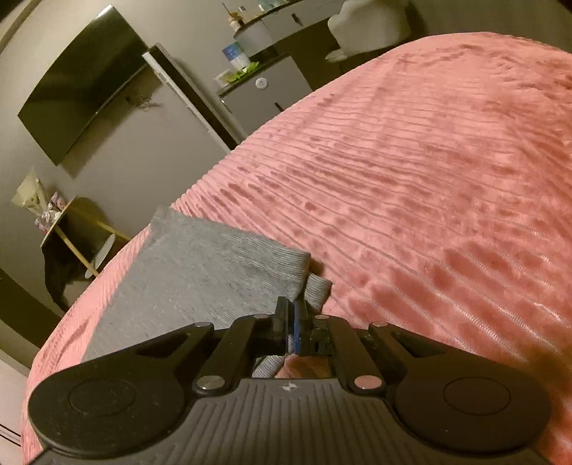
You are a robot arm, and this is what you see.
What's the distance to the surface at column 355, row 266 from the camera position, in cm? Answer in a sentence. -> The camera sees the surface at column 355, row 266 at a depth of 15.6 centimetres.
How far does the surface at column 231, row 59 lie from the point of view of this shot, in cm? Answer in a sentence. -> The distance from the camera to the surface at column 231, row 59 is 127.8 centimetres.
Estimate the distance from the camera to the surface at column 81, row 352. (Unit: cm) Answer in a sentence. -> From the viewpoint of this photo, the surface at column 81, row 352 is 30.2 centimetres away.
